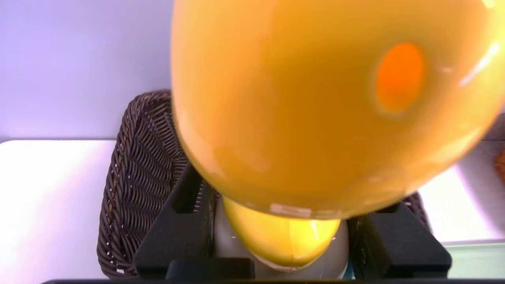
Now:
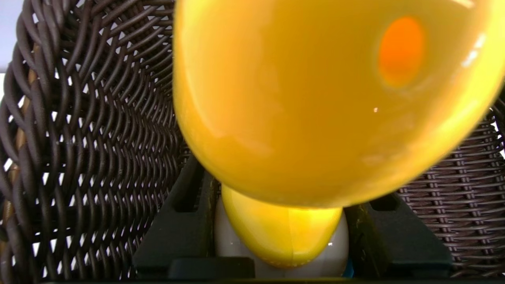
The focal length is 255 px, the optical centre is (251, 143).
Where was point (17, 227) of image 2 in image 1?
[119, 187]
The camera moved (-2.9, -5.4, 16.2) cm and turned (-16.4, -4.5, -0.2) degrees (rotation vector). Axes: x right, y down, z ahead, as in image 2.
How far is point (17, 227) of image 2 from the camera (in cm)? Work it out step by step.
Match in image 1: (119, 187)
Lens distortion: small
With the camera's turn undone = (119, 187) rotated by (16.4, 4.5, 0.2) degrees = (144, 113)
Shift in x = 144 - 17 = 127 px
Pixels from centre = 144 - 251 = -107 px
Depth = (focal length × move right - pixels from centre × move ahead) / shift = (255 × (-2.9) - (-107) × 16.2) / 127 = (-739.5 - (-1733.4)) / 127 = 993.9 / 127 = 7.8 cm
